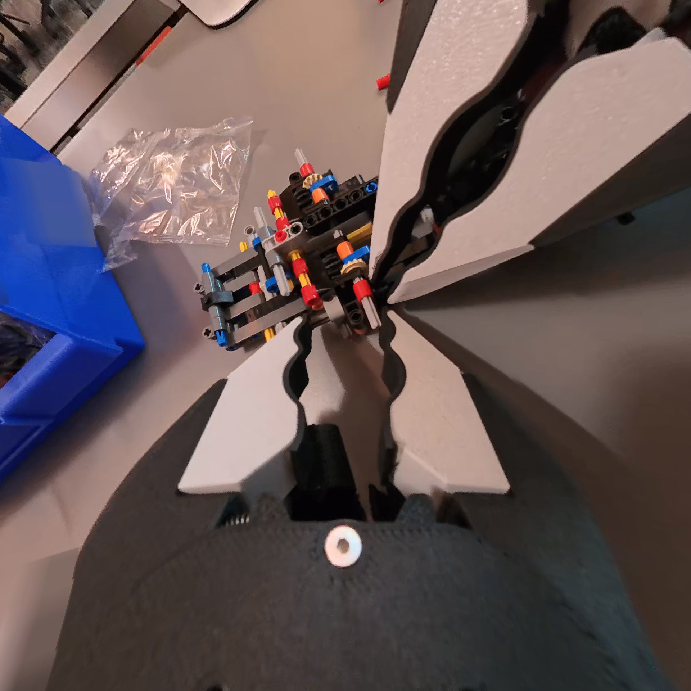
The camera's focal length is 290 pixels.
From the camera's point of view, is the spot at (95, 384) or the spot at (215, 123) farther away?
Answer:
spot at (215, 123)
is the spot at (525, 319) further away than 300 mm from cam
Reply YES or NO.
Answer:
NO.
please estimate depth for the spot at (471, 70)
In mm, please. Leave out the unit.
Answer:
75
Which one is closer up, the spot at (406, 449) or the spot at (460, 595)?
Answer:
spot at (460, 595)
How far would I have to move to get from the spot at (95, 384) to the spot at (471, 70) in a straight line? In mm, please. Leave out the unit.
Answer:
253
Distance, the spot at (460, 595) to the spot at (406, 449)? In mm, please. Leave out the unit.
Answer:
29
